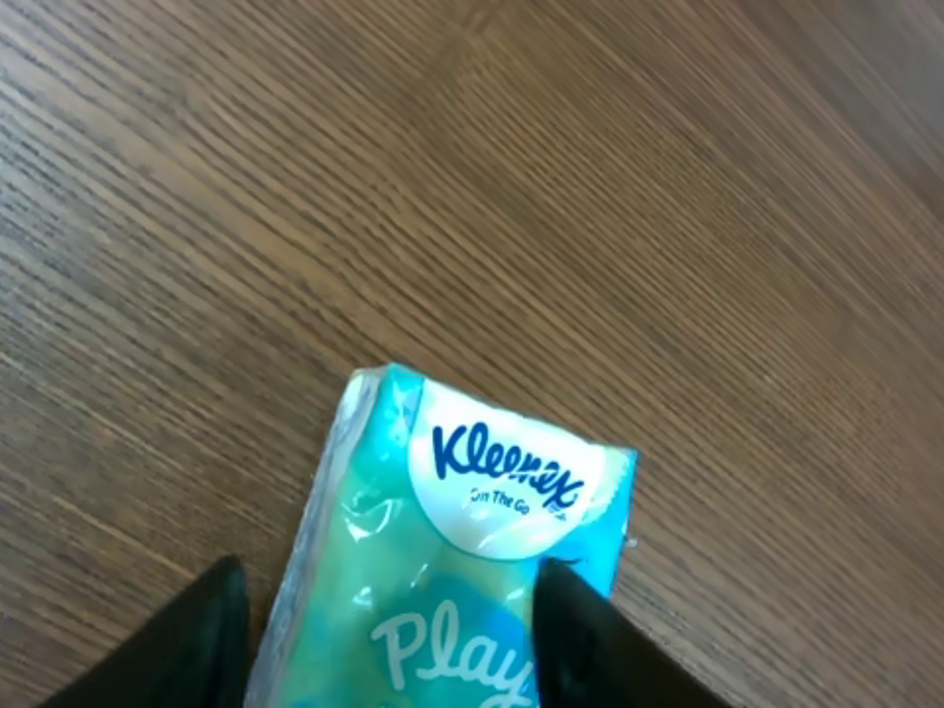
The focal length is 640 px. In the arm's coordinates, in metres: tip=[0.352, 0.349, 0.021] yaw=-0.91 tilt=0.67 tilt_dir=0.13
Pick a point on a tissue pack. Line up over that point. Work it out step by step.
Tissue pack: at (480, 488)
Going straight down, the gripper lands at: (389, 586)
Offset right in the image ≈ 0.014 m
Offset up in the image ≈ 0.015 m
Image right, in the arm's axes = (cos(yaw), sin(yaw)) = (cos(-0.91), sin(-0.91)) = (0.614, -0.790)
Image up, in the arm's axes = (-sin(yaw), cos(yaw)) = (0.790, 0.614)
Move = offset right × image right + offset up × image up = 0.014 × (0.614, -0.790) + 0.015 × (0.790, 0.614) = (0.020, -0.002) m
New position = tip + move = (0.352, 0.349) + (0.020, -0.002) = (0.372, 0.347) m
Length of the move = √(0.020² + (-0.002)²) = 0.02010 m
Lined up already (within 0.02 m)? 0.02010 ≥ 0.02, so no
